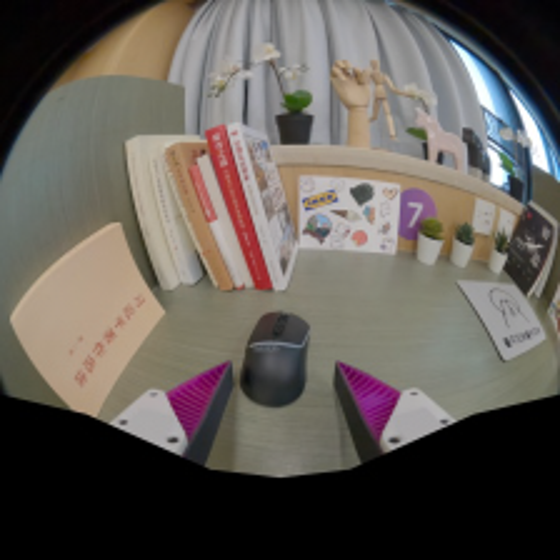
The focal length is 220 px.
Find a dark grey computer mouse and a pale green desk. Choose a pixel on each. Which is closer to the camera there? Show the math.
Dark grey computer mouse: at (273, 356), depth ≈ 18.2 cm
Pale green desk: at (376, 313), depth ≈ 27.0 cm
Depths: 18.2 < 27.0
Answer: dark grey computer mouse
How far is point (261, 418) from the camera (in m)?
0.162
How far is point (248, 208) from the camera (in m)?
0.262
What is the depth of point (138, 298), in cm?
24.6
